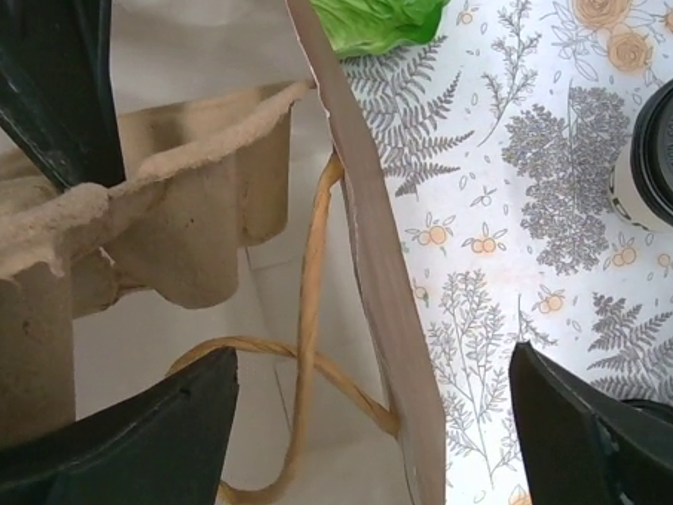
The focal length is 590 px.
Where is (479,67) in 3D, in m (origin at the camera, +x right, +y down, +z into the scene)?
(0.102, -0.132, 0.416)

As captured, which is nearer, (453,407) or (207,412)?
(207,412)

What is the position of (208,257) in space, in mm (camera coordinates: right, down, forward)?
(-30, 1, 139)

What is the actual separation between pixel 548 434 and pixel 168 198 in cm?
9.2

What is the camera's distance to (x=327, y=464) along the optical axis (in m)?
0.419

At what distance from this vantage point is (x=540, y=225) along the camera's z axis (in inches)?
15.81

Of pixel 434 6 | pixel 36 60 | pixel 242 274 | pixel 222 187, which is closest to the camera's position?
pixel 36 60

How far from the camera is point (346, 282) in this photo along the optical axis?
0.413 meters

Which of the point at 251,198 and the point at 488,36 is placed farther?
the point at 488,36

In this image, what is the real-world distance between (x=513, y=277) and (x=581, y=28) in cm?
18.1

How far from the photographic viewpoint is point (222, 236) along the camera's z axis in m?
0.138

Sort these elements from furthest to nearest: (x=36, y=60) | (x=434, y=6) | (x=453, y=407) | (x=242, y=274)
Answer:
(x=242, y=274) > (x=453, y=407) > (x=434, y=6) > (x=36, y=60)

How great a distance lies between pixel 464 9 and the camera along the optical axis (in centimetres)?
42.1

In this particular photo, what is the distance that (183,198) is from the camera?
0.127m

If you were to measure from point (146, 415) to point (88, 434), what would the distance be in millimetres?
10

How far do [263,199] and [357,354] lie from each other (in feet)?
0.930

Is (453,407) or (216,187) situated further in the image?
(453,407)

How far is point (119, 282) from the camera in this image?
0.150m

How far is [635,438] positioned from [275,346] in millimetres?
360

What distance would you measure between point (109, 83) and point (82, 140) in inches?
0.73

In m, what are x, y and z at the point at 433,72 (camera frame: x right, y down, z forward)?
(0.070, -0.129, 0.422)

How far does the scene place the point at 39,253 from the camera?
11.0 cm

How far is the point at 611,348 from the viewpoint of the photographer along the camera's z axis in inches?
15.26
